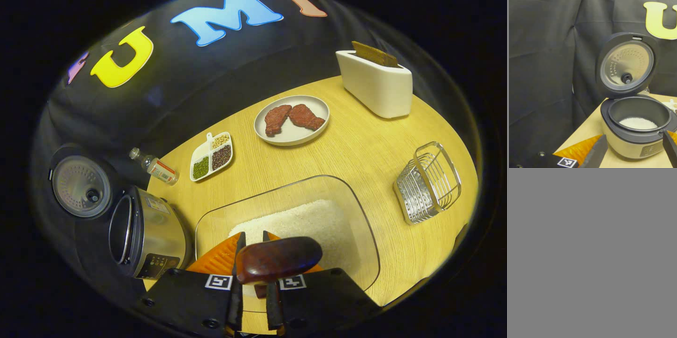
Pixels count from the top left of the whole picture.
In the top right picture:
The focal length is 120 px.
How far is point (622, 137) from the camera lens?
29.4cm

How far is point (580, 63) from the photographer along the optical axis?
1011mm

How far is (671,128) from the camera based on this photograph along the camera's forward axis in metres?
0.277

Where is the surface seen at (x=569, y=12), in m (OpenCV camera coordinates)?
(-0.245, -0.628, 0.802)

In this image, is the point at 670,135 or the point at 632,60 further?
the point at 632,60

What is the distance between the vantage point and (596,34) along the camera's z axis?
2.895ft

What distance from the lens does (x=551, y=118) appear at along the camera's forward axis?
0.878m

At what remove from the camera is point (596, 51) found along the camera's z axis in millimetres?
928

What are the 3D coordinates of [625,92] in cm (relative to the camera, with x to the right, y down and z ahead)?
(13.1, 4.0, 47.2)

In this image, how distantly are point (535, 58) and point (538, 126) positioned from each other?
526mm

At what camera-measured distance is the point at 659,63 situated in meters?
0.763

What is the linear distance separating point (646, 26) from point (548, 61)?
76.0 centimetres

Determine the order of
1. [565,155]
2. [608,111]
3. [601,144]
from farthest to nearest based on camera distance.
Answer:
[608,111], [601,144], [565,155]

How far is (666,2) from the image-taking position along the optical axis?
572 millimetres

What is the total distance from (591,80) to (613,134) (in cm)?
74.1

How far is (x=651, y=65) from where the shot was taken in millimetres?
440

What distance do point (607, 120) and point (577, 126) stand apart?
848 mm

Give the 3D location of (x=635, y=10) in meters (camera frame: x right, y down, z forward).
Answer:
(0.270, -0.628, 0.704)

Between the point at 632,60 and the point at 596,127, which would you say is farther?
the point at 596,127

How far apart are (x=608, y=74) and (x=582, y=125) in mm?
304

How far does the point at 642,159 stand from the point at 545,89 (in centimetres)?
75.5

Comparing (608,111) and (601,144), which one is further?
(608,111)

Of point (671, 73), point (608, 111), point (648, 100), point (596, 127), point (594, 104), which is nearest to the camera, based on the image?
point (608, 111)
